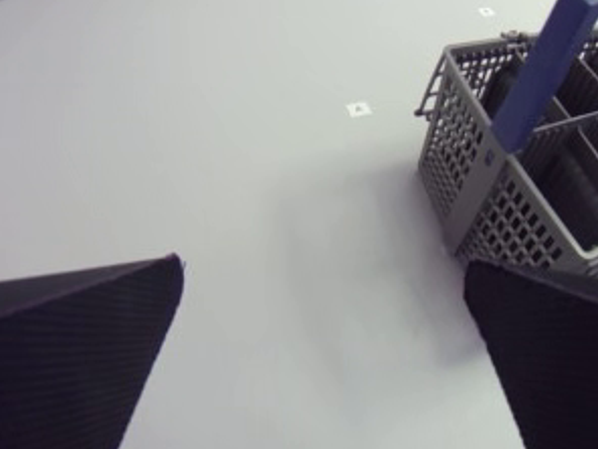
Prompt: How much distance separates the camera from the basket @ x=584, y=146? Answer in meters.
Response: 0.239

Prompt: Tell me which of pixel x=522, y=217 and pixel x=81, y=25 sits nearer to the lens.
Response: pixel x=522, y=217

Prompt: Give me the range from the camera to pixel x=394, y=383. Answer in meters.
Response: 0.268

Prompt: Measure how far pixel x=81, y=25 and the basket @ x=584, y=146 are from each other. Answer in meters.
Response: 0.518

